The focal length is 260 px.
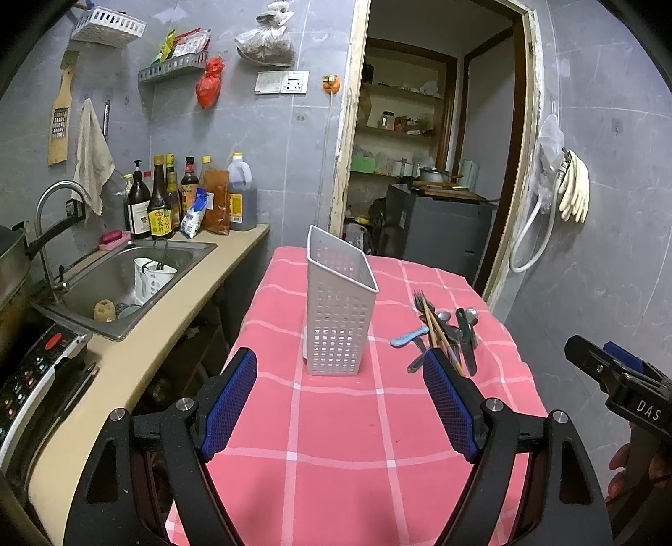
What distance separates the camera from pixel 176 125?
2.158 ft

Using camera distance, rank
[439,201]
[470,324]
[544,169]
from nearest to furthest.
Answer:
[470,324]
[544,169]
[439,201]

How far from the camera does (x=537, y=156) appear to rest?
66.2 cm

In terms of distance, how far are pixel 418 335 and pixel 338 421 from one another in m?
0.22

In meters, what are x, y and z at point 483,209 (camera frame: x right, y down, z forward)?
(0.768, -0.387, 1.154)

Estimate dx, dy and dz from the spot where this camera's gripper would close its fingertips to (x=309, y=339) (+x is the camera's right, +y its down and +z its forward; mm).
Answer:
(-31, 29, 157)

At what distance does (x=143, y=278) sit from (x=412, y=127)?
80.71 inches

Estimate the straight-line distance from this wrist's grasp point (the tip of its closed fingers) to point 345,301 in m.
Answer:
0.13

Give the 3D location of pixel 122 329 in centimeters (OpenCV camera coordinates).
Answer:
(-34.4, 7.4, 30.1)

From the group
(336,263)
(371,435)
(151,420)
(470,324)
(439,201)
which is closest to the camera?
(151,420)

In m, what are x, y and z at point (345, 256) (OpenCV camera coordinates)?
(0.011, -0.036, 0.352)

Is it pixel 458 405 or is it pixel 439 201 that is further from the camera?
pixel 439 201

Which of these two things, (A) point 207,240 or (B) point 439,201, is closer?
(A) point 207,240

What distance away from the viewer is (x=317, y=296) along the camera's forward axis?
0.26 meters

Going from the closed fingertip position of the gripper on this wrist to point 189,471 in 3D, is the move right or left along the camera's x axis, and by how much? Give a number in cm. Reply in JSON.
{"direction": "left", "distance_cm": 3.7}

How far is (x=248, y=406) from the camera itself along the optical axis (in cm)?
24.6

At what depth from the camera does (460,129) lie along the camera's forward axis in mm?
1512

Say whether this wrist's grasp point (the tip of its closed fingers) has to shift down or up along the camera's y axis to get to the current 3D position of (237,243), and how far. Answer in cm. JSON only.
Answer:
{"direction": "up", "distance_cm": 14.4}

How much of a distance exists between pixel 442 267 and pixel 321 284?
3.942 ft

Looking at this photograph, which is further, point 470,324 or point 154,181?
point 154,181

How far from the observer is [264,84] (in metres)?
0.61

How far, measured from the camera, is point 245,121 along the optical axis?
0.67 m

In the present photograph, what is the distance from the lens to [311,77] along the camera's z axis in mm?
607

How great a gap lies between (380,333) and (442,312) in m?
0.14

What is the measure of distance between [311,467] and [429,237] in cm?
119.3

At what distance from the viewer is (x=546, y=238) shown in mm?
701

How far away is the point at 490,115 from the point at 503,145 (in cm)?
28.2
